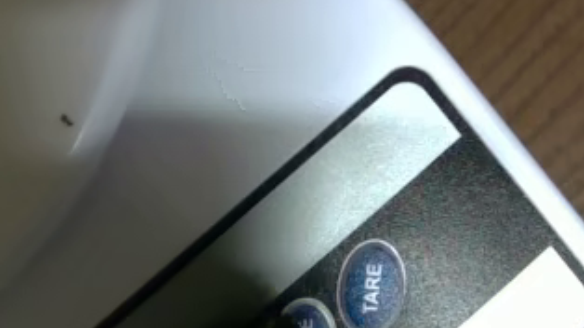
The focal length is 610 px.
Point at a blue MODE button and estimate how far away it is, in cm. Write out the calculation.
Pixel: (371, 287)
Edges: (339, 288), (406, 288)
Span in pixels = 406 - 339 = 67 px
True span ≈ 1.1 cm
Depth = focal length × true span / span in pixels = 610 × 1.1 / 67 = 10.0 cm
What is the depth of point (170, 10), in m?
0.09
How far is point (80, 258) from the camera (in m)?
0.09
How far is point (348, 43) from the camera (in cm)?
9.5
